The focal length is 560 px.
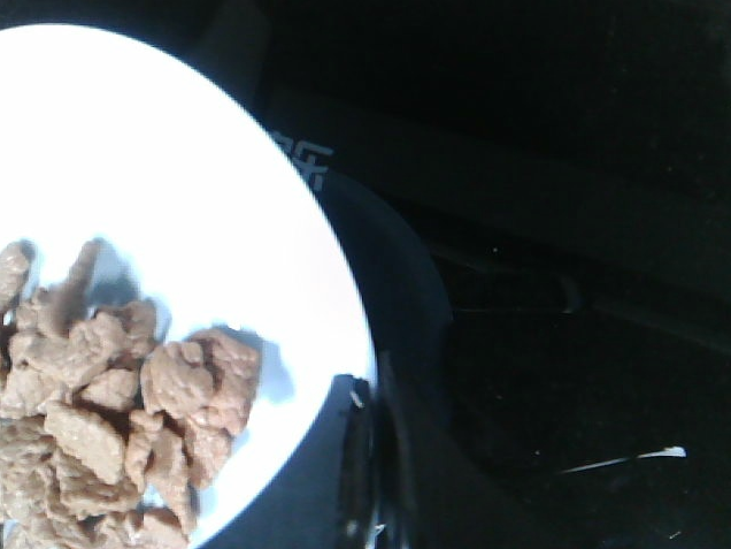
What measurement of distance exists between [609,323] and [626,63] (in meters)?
0.076

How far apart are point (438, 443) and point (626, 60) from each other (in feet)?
0.451

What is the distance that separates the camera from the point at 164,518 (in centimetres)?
14.3

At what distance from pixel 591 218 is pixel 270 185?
0.101m

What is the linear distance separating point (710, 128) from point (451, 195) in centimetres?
7.4

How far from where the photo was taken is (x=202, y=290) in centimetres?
14.0

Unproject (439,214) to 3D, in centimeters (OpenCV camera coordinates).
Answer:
(2.3, -1.9, 17.8)

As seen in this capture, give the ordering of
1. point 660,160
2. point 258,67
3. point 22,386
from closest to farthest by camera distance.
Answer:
point 22,386 < point 660,160 < point 258,67

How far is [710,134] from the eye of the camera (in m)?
0.161

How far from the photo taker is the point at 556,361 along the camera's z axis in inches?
6.64

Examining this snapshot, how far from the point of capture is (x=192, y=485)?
0.463ft

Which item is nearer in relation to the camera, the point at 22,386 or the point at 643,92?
the point at 22,386

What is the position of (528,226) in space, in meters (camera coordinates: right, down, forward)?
(0.049, -0.015, 0.172)

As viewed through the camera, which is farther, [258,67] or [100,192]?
[258,67]

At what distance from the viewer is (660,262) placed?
6.42 inches

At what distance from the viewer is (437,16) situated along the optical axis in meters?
0.179

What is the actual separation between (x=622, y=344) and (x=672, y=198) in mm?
44

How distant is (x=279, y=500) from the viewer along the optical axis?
7.2 cm

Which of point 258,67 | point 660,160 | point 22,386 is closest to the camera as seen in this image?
point 22,386

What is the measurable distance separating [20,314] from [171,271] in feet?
0.152

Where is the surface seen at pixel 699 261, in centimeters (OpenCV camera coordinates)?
(9.3, -0.4, 16.0)

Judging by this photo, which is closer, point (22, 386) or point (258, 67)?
point (22, 386)

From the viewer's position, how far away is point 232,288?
136mm
